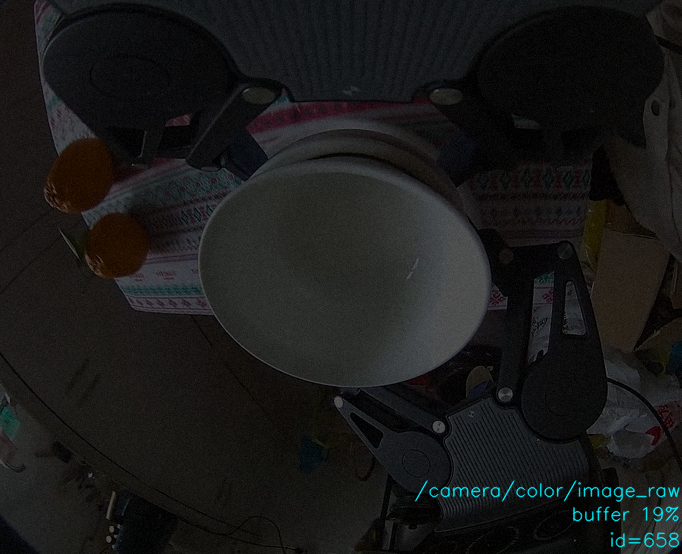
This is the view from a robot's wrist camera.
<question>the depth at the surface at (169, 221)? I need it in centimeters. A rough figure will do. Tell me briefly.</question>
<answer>The surface at (169, 221) sits 30 cm from the camera.</answer>
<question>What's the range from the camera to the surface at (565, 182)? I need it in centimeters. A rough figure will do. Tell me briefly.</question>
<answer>The depth of the surface at (565, 182) is 20 cm.</answer>
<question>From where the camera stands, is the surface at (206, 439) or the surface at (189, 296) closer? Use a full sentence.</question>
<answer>Between the surface at (206, 439) and the surface at (189, 296), the lens is nearest to the surface at (189, 296).</answer>
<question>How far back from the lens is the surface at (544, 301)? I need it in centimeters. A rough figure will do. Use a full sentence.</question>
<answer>The camera sees the surface at (544, 301) at a depth of 27 cm.</answer>
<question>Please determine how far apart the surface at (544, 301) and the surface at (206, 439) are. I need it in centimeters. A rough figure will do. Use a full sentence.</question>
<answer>The surface at (206, 439) lies at a distance from the surface at (544, 301) of about 134 cm.</answer>
